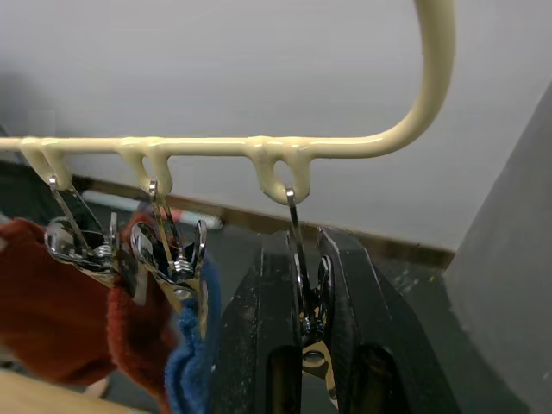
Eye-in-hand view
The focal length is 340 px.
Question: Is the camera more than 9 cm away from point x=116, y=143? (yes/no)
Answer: yes

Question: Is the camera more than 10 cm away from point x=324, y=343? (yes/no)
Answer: no

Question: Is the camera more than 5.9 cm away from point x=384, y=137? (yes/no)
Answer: yes

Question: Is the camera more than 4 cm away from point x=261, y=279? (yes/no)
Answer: yes

